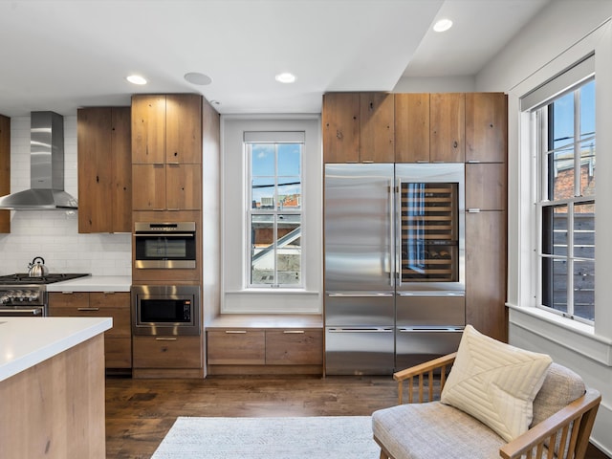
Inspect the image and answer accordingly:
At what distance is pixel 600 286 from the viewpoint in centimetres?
211

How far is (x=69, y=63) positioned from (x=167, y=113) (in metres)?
0.81

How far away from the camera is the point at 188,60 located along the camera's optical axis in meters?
2.56

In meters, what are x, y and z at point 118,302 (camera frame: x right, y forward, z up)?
(-1.80, 3.24, -0.70)

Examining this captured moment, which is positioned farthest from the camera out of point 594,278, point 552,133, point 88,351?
point 552,133

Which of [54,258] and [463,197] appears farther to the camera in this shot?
[54,258]

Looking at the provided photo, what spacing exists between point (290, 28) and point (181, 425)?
2.81 meters

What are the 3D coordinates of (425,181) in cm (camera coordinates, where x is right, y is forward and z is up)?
(111, 316, 45)

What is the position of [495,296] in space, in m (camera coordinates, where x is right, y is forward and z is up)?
(1.79, 3.18, -0.63)

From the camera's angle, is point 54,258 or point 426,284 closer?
point 426,284

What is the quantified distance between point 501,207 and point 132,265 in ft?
11.6

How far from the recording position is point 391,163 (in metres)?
3.17

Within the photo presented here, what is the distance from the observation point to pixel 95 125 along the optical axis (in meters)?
3.58

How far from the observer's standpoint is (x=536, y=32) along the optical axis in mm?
2705

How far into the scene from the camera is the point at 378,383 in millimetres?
3078

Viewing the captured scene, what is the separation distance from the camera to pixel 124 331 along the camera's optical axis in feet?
10.6

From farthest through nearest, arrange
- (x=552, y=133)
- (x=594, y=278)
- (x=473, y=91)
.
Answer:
(x=473, y=91)
(x=552, y=133)
(x=594, y=278)

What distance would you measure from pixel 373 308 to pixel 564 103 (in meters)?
2.26

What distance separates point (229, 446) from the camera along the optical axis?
7.23 ft

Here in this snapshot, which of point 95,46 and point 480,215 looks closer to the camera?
point 95,46

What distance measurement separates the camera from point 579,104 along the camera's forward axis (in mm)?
2432

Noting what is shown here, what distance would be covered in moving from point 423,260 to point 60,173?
13.4 feet

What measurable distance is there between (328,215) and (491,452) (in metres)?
2.13
